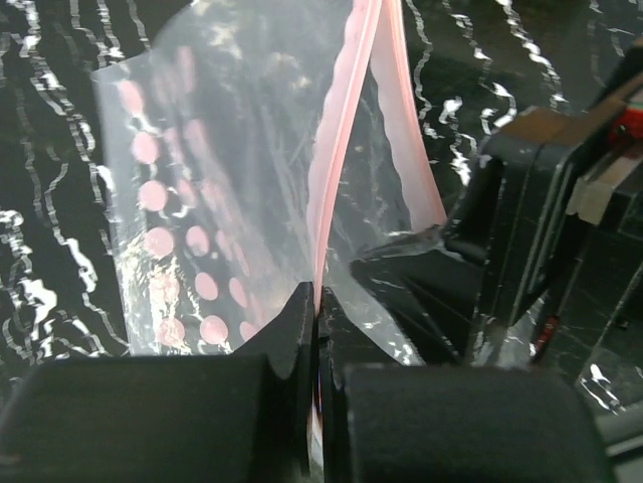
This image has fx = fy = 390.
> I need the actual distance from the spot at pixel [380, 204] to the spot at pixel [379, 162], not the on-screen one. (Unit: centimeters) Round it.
4 centimeters
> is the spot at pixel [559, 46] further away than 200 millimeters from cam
Yes
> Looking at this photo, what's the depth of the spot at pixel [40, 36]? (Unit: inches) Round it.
14 inches
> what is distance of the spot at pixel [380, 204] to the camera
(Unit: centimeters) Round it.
33 centimeters
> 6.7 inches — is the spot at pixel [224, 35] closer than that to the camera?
No
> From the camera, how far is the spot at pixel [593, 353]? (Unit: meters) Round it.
0.12 meters
